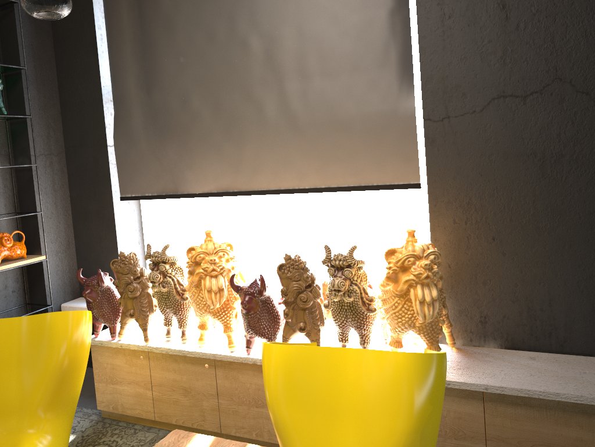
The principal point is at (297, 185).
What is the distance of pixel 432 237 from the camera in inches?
102

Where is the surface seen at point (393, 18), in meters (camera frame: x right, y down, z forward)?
(0.53, -0.91, 2.81)

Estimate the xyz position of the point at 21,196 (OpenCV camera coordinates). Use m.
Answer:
(-2.02, 0.07, 3.75)

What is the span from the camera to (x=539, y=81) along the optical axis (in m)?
2.34

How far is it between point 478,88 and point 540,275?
3.03 feet

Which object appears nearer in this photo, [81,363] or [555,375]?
[555,375]

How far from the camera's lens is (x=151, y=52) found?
3.48 m

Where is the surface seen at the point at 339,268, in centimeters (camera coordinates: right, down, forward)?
(19, 38, 237)

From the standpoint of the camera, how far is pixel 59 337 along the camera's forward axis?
239 cm

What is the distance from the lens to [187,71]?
3.38 meters

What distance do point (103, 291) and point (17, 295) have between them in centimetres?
116

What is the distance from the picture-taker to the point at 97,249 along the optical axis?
3.89 metres

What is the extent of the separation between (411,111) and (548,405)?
1529 mm

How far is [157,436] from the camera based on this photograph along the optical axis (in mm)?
2926

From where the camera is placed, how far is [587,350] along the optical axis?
2353 millimetres

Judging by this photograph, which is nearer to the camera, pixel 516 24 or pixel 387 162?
pixel 516 24

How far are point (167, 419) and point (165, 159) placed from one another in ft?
5.40

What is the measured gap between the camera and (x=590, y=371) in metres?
2.18

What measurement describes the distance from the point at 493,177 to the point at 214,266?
56.3 inches

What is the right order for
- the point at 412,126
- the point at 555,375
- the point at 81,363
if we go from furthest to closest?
the point at 412,126 > the point at 81,363 > the point at 555,375

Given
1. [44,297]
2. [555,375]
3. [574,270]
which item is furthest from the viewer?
[44,297]

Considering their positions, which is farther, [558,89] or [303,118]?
[303,118]

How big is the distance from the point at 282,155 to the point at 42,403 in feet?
5.87
